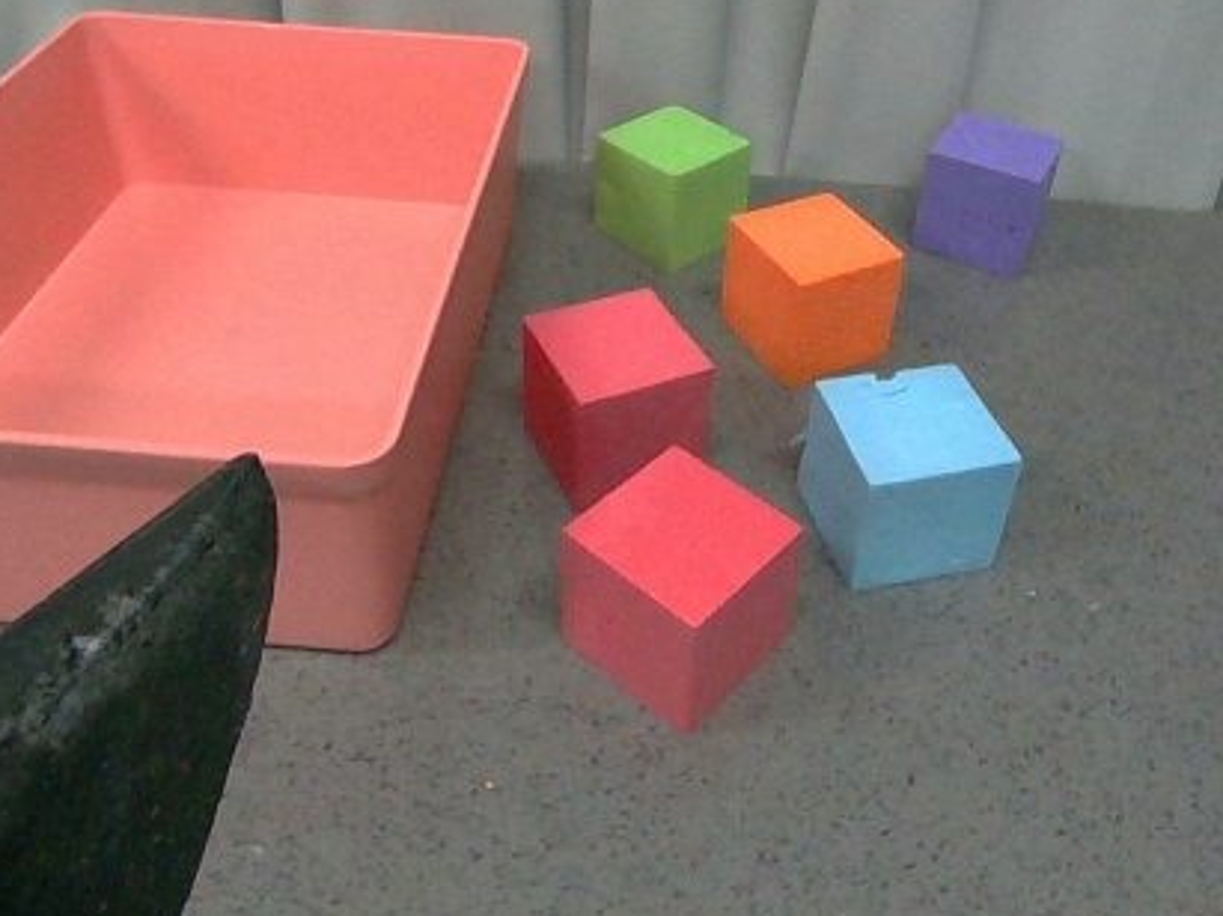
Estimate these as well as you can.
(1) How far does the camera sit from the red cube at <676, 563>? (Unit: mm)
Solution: 388 mm
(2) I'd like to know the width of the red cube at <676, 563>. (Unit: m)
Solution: 0.083 m
